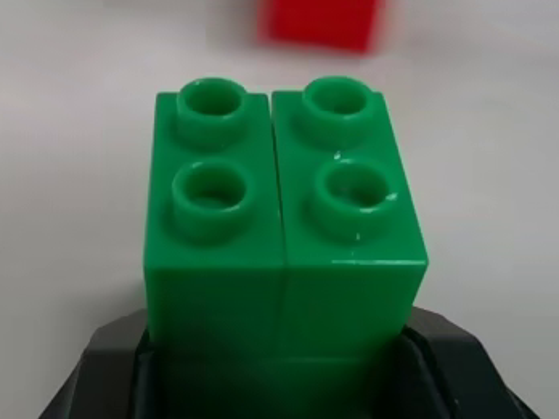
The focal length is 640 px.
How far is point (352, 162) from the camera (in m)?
0.078
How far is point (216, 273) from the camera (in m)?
0.073
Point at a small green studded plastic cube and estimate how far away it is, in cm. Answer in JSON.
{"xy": [214, 238], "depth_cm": 7.4}
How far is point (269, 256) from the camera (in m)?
0.073
